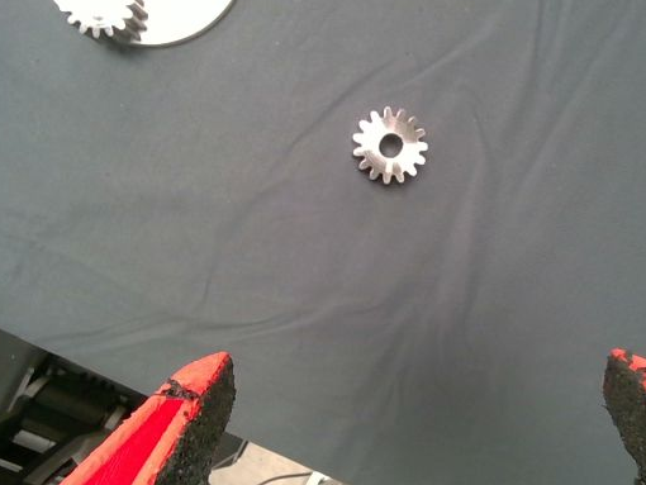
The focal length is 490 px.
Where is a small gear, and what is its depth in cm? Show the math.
Position in the image: (392, 125)
Opposite edges: (377, 113), (403, 179)
Span in the image = √((403 − 377)² + (179 − 113)²) = 71 px
True span ≈ 4.7 cm
Distance from the camera = focal length × true span / span in the image = 490 × 4.7 / 71 = 32.4 cm
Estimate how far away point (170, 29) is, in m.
0.318
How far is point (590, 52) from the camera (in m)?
0.358
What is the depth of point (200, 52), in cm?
32.7
